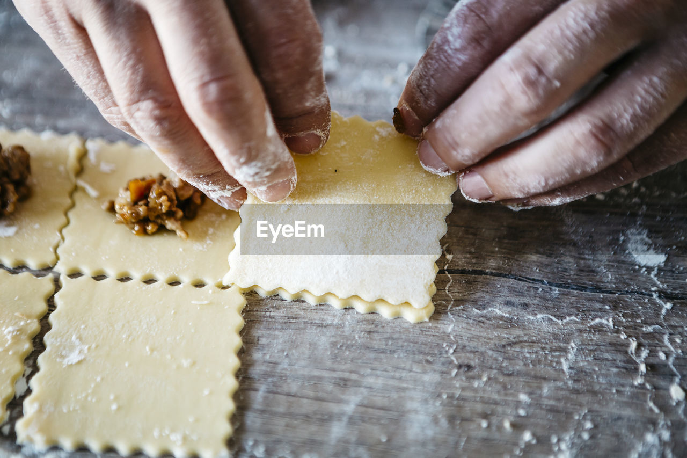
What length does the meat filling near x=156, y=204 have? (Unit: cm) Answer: around 2.8 cm
